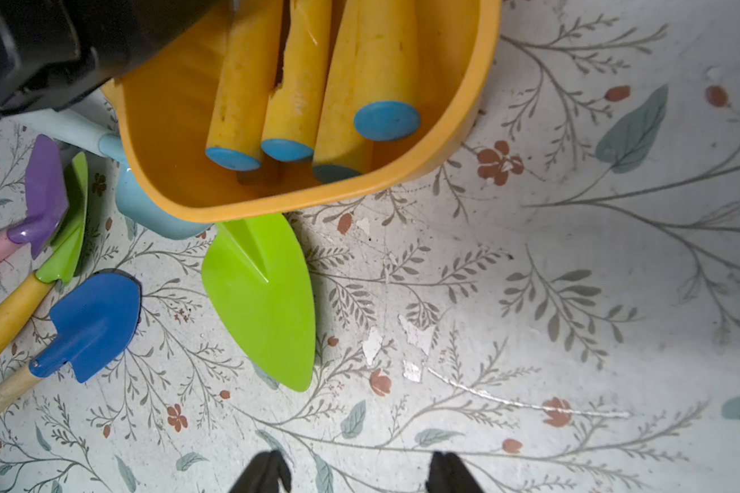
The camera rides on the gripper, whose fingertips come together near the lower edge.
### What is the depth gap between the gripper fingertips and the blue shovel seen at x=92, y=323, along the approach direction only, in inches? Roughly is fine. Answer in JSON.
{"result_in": 7}

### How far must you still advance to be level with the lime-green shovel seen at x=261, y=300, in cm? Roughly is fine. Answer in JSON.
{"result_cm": 13}

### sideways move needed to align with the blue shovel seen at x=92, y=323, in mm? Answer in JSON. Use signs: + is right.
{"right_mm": -202}

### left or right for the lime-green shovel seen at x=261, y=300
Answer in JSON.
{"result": "left"}

